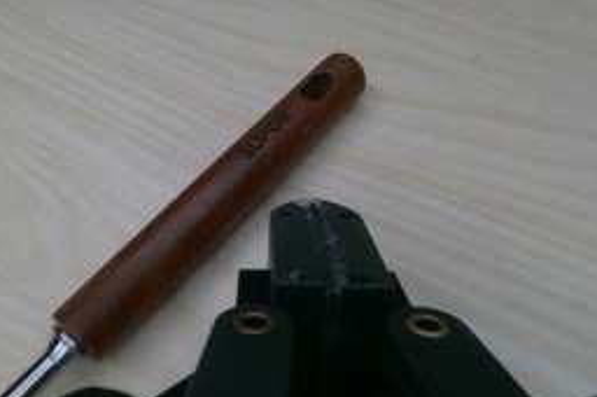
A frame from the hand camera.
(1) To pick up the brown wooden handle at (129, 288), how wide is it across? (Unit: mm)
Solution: Something like 17 mm.
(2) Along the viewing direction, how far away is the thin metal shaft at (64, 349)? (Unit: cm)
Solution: 13.4 cm.
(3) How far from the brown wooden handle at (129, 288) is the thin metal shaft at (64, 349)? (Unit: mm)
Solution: Best guess: 25 mm.
